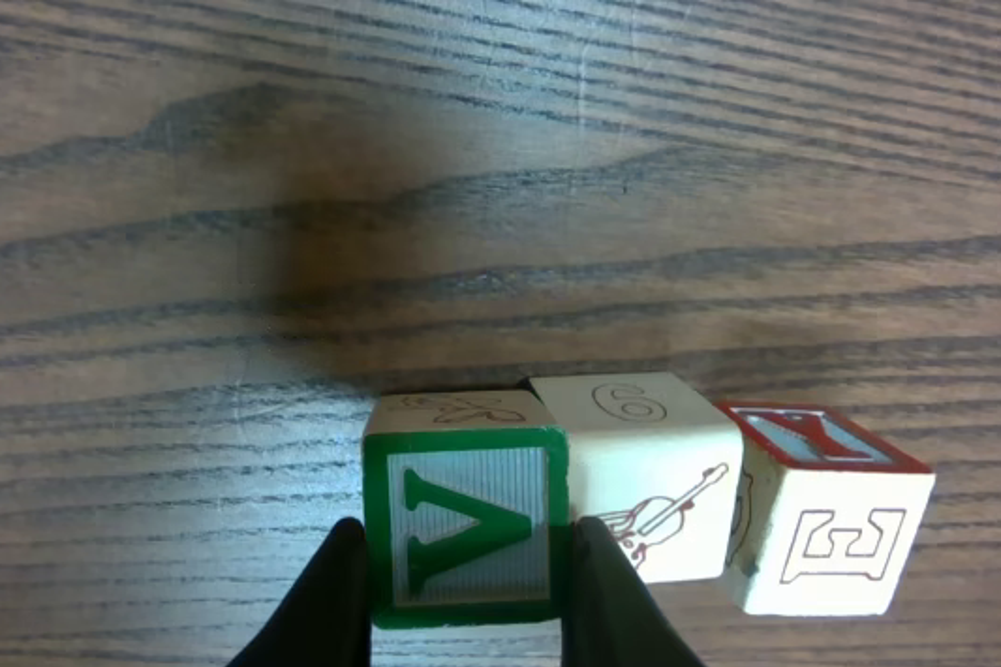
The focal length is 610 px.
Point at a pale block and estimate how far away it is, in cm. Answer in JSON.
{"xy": [834, 491], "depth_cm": 10.3}
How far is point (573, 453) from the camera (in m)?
0.097
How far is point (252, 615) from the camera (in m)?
0.134
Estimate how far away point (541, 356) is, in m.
0.122
